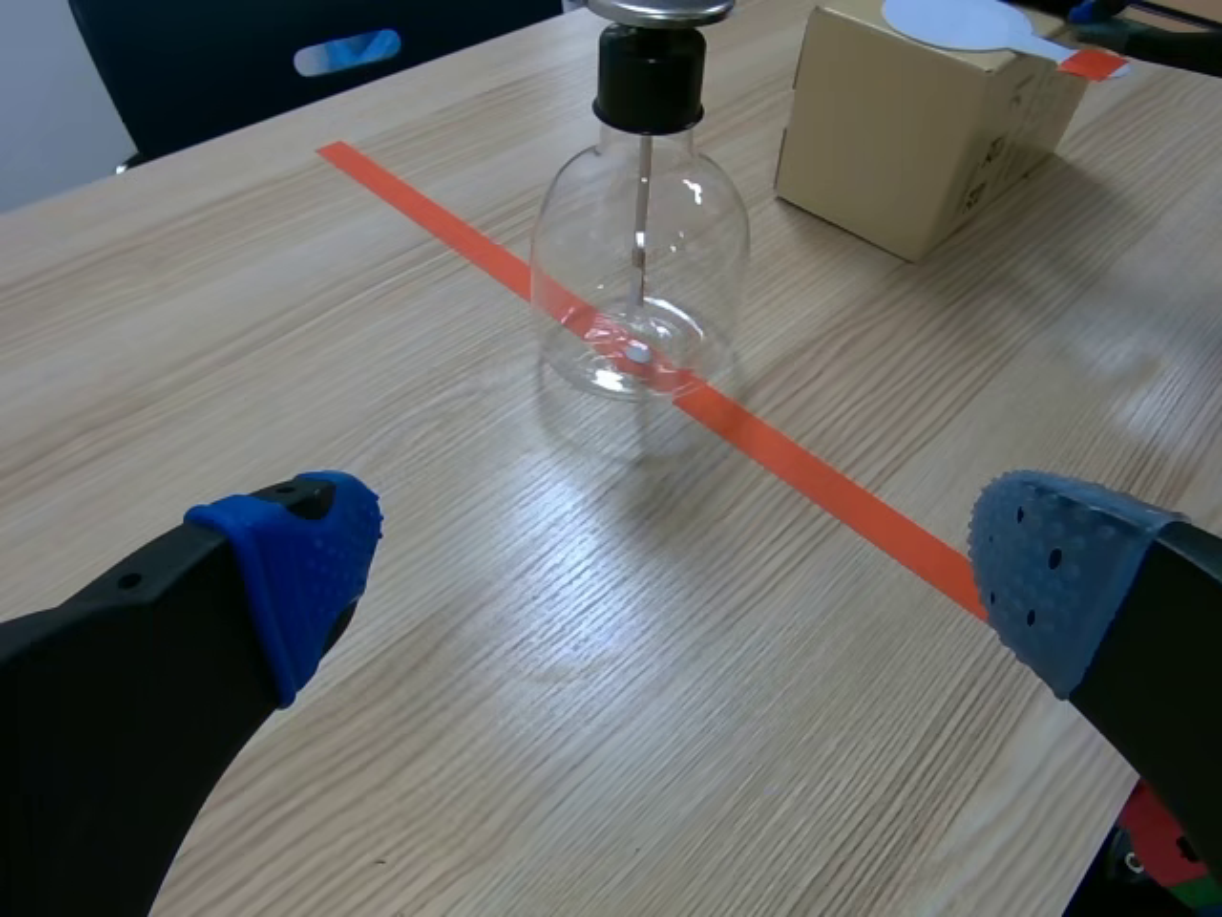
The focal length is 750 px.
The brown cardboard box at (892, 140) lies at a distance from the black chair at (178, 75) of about 59.4 cm.
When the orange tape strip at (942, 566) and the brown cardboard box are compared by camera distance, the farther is the brown cardboard box.
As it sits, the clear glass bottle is 13.9 cm tall.
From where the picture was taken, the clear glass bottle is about 27.6 cm away.
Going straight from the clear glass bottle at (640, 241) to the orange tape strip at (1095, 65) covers 23.9 cm.
